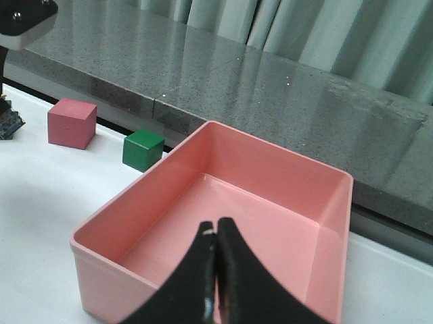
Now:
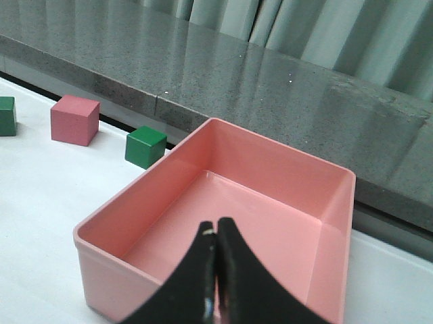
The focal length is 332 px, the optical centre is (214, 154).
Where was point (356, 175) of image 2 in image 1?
[353, 178]
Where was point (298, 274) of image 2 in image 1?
[295, 277]
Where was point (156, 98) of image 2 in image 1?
[154, 101]
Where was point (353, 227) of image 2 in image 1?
[351, 230]
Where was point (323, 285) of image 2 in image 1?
[320, 289]
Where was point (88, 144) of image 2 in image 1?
[85, 148]
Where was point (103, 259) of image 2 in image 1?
[99, 263]
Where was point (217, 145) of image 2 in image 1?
[215, 148]
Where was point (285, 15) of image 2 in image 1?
[283, 18]
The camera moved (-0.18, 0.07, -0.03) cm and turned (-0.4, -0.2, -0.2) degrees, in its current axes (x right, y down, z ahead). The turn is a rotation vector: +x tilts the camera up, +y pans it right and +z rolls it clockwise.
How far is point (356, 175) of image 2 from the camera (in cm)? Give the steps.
In image 1: (353, 178)
Lens distortion: small
With the camera's turn undone = (353, 178) rotated by (0.4, 0.2, 0.2) degrees = (354, 176)
Shift in x = 354 − 356 = -2 px, too small to triangulate
Depth ≈ 50.8 cm
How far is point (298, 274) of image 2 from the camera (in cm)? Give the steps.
In image 1: (295, 277)
Lens distortion: small
With the camera's turn undone = (295, 277) rotated by (0.4, 0.2, 0.2) degrees = (296, 275)
Shift in x = 296 − 298 = -2 px, too small to triangulate
Depth ≈ 43.6 cm
